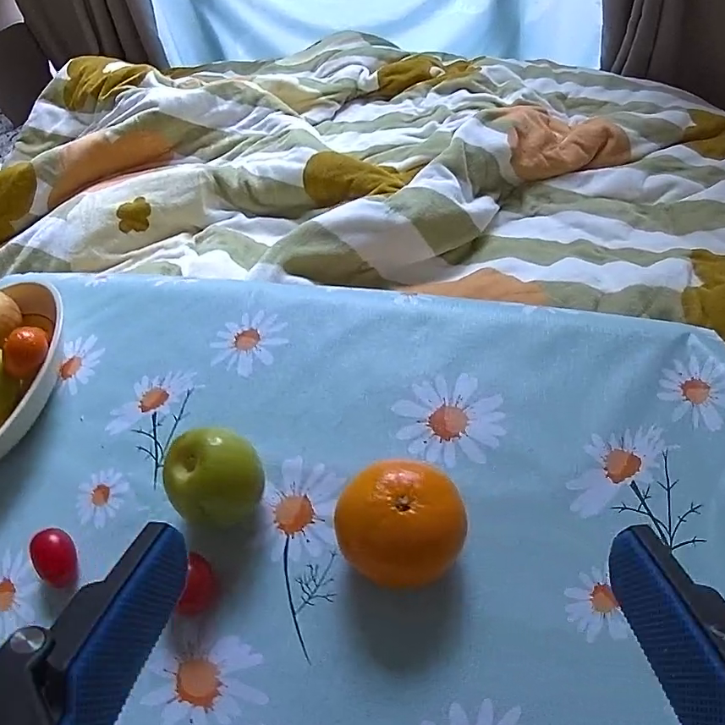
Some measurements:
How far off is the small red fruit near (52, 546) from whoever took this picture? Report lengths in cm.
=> approximately 23.6 centimetres
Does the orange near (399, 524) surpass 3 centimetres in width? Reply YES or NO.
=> YES
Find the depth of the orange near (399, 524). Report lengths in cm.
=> approximately 20.6 centimetres
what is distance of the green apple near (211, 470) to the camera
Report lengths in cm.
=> approximately 23.0 centimetres
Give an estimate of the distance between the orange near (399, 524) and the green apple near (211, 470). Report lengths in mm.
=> approximately 92 millimetres
